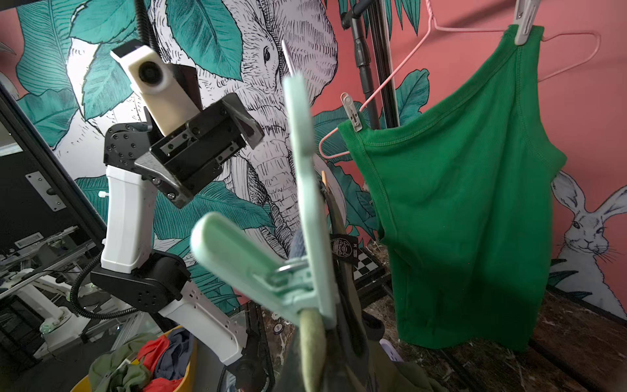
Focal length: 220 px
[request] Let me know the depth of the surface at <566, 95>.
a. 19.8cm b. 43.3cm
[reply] b
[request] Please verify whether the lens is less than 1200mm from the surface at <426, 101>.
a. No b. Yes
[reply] b
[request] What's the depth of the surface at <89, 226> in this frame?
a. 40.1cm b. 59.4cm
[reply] b
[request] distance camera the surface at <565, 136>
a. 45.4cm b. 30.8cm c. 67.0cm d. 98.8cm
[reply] a
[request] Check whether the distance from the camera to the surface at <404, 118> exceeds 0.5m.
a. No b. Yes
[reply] b
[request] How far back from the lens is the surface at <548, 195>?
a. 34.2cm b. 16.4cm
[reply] a
